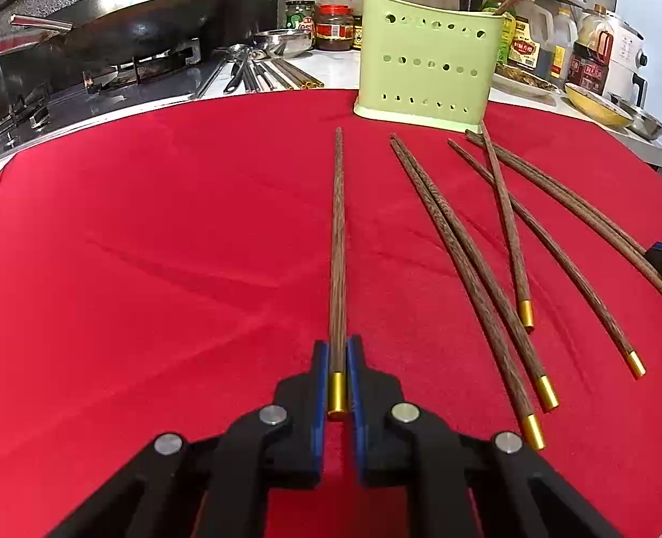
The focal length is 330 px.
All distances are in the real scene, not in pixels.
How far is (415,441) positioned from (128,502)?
6.6 centimetres

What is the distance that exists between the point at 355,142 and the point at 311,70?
0.322m

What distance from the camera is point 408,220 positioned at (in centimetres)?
19.9

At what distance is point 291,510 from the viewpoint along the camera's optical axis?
0.092 metres

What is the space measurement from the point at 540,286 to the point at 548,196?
0.118 meters

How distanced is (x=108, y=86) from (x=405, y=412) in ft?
2.264

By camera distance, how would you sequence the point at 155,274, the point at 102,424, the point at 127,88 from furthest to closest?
1. the point at 127,88
2. the point at 155,274
3. the point at 102,424

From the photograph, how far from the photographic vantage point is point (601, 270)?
17.5 centimetres

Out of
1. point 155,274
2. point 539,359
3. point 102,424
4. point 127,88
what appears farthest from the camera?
point 127,88

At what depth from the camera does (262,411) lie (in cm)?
7.8

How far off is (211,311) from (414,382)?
0.096m

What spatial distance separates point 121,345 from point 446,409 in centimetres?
14.6

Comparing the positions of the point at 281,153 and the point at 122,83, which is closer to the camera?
the point at 281,153

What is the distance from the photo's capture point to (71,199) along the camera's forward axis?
0.216 m

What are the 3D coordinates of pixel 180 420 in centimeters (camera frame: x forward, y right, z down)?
(11.1, -5.9, 5.9)

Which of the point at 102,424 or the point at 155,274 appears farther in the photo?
the point at 155,274

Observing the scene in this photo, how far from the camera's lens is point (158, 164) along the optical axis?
0.246 m

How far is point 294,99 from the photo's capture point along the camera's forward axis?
353 mm

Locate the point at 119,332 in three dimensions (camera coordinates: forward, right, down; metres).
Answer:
(0.136, -0.103, 0.031)

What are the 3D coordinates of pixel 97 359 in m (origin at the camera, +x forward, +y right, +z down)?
(0.125, -0.110, 0.042)

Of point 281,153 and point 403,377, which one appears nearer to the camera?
point 403,377

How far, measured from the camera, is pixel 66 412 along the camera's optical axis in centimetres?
10.4

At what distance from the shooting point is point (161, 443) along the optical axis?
0.208 feet
